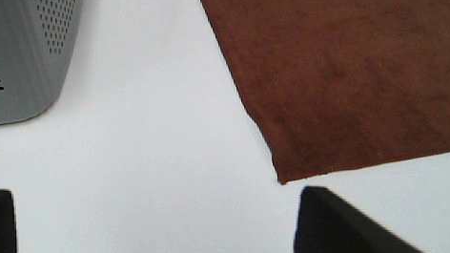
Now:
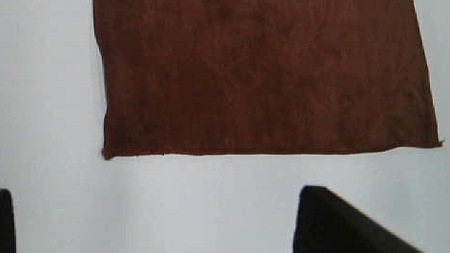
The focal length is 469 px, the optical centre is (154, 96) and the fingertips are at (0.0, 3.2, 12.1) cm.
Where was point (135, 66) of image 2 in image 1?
[282, 123]
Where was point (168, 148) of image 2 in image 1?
[329, 168]
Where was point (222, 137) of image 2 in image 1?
[374, 152]
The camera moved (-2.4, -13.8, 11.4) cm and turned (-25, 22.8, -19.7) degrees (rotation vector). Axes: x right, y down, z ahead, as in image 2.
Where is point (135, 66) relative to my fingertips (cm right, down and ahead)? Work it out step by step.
Match in image 1: (282, 123)
Lens distortion: small
With the camera's turn undone = (282, 123) rotated by (25, -22.8, 19.7) degrees = (114, -76)
Disparity in y = -76 - 66 = -142 px
Pixels from centre = -76 - 96 = -172 px
Depth = (focal length * move down - pixels from centre * move ahead) / disparity = (469 * (-13.8) - (-172) * 11.4) / (-142) = (-6472.2 - (-1960.8)) / (-142) = -4511.4 / (-142) = 31.8 cm
Right of the camera = (x - centre x) * depth / focal length = (135 - 154) * 31.8 / 469 = -1.3 cm
Down from the camera = (y - centre y) * depth / focal length = (66 - 96) * 31.8 / 469 = -2.0 cm
From the fingertips = (right, down, depth) - fingertips = (-1.3, -2.0, 31.8) - (0.0, 3.2, 12.1) = (-1.3, -5.2, 19.7) cm
Would closing now pinch that exact spot? no
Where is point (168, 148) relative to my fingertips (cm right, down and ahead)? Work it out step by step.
Match in image 1: (329, 168)
Lens distortion: small
With the camera's turn undone = (329, 168) rotated by (25, -22.8, 19.7) degrees = (139, -16)
Disparity in y = -16 - 148 = -164 px
Pixels from centre = -16 - 96 = -112 px
Depth = (focal length * move down - pixels from centre * move ahead) / disparity = (469 * (-13.8) - (-112) * 11.4) / (-164) = (-6472.2 - (-1276.8)) / (-164) = -5195.4 / (-164) = 31.7 cm
Right of the camera = (x - centre x) * depth / focal length = (168 - 154) * 31.7 / 469 = 0.9 cm
Down from the camera = (y - centre y) * depth / focal length = (148 - 96) * 31.7 / 469 = 3.5 cm
From the fingertips = (right, down, depth) - fingertips = (0.9, 3.5, 31.7) - (0.0, 3.2, 12.1) = (0.9, 0.3, 19.6) cm
Would closing now pinch that exact spot? no
